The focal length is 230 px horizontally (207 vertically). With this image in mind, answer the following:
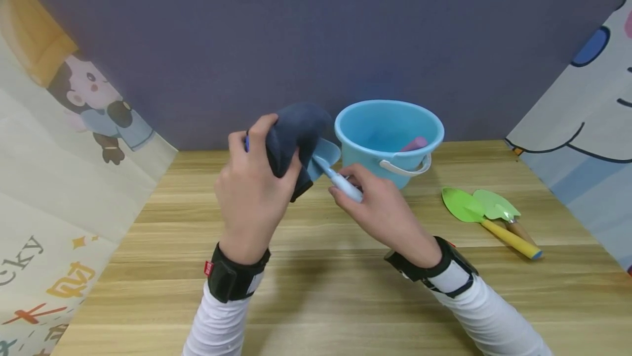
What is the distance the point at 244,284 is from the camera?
0.833ft

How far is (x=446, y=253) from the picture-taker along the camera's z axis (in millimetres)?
262

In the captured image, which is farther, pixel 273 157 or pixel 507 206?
pixel 507 206

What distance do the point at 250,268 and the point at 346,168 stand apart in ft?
0.584

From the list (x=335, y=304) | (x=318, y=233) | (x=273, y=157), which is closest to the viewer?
(x=273, y=157)

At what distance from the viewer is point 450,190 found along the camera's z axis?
21.74 inches

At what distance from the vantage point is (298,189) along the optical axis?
0.289m

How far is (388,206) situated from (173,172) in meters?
0.624

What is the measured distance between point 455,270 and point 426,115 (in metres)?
0.333

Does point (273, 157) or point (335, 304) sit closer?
point (273, 157)

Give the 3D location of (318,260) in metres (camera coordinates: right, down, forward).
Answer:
(0.009, 0.185, 0.463)

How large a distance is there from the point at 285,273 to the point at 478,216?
0.436 metres

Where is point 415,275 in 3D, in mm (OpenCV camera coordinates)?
(127, 135, 287)

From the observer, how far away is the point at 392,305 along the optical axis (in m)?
0.396

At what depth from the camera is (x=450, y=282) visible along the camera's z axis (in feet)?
0.854

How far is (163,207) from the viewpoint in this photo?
1.851 feet

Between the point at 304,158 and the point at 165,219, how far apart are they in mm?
431

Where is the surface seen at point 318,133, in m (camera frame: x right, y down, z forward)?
(0.006, -0.060, 0.279)

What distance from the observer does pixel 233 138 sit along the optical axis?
252 mm

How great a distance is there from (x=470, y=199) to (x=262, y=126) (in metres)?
0.526

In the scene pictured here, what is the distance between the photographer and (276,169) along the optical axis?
0.257m

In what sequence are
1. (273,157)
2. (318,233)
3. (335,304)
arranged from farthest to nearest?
(318,233)
(335,304)
(273,157)
